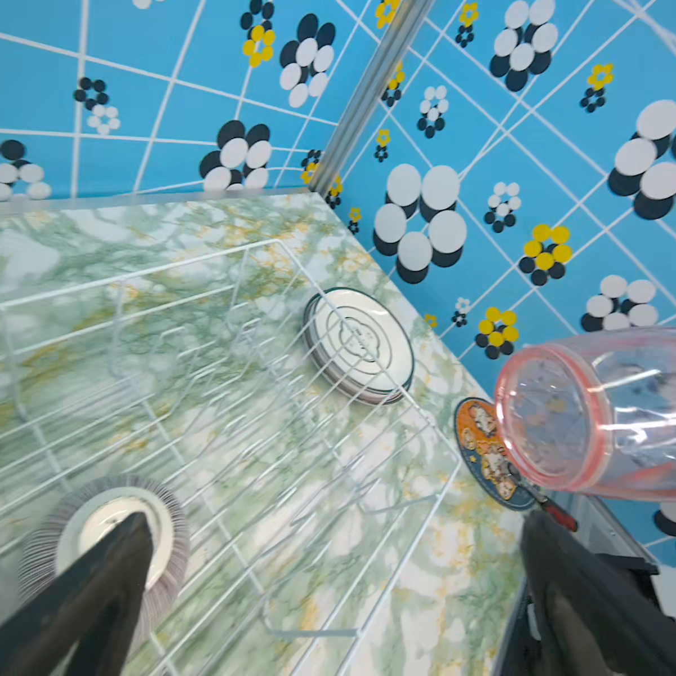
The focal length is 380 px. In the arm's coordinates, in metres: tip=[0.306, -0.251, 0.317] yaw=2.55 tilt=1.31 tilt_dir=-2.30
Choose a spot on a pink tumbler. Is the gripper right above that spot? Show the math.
Pink tumbler: at (628, 412)
Spot straight below the gripper: (131, 673)
Error right in the picture ≈ 0.128 m
Error up in the picture ≈ 0.056 m
Picture right, in the arm's axes = (cos(yaw), sin(yaw)) = (cos(2.55), sin(2.55)) = (-0.830, 0.558)
Picture up, in the arm's axes = (-sin(yaw), cos(yaw)) = (-0.558, -0.830)
Move = error right × picture right + error up × picture up = 0.128 × (-0.830, 0.558) + 0.056 × (-0.558, -0.830) = (-0.137, 0.025) m
Target = tip + move = (0.306, -0.251) + (-0.137, 0.025) = (0.169, -0.226) m
Distance to move = √((-0.137)² + 0.025²) = 0.139 m
Lined up (within 0.02 m)? 0.139 ≥ 0.02, so no
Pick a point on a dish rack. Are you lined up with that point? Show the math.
Dish rack: at (151, 372)
Spot straight below the gripper: (131, 673)
Error right in the picture ≈ -0.064 m, ignoring height (the point only appears right of the landing spot because of the viewpoint)
Error up in the picture ≈ 0.229 m
Picture right, in the arm's axes = (cos(yaw), sin(yaw)) = (cos(2.55), sin(2.55)) = (-0.830, 0.558)
Picture up, in the arm's axes = (-sin(yaw), cos(yaw)) = (-0.558, -0.830)
Move = error right × picture right + error up × picture up = -0.064 × (-0.830, 0.558) + 0.229 × (-0.558, -0.830) = (-0.075, -0.226) m
Target = tip + move = (0.306, -0.251) + (-0.075, -0.226) = (0.231, -0.477) m
Distance to move = √((-0.075)² + (-0.226)²) = 0.238 m
Lined up (within 0.02 m)? 0.238 ≥ 0.02, so no
